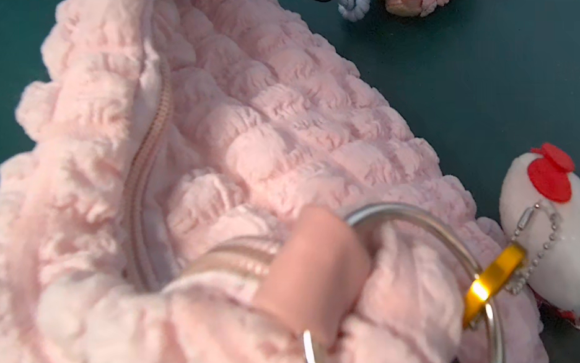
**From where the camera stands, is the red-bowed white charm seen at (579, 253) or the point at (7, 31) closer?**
The red-bowed white charm seen at (579, 253) is the nearer one.

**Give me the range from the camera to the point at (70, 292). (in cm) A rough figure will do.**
It's roughly 10 cm from the lens.

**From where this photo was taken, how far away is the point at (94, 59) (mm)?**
I'd estimate 135 mm.

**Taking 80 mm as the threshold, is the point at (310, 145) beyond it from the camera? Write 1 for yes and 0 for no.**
1

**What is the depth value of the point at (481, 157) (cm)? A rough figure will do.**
Close to 23 cm.

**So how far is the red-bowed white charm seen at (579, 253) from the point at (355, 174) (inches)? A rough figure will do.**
approx 4 in

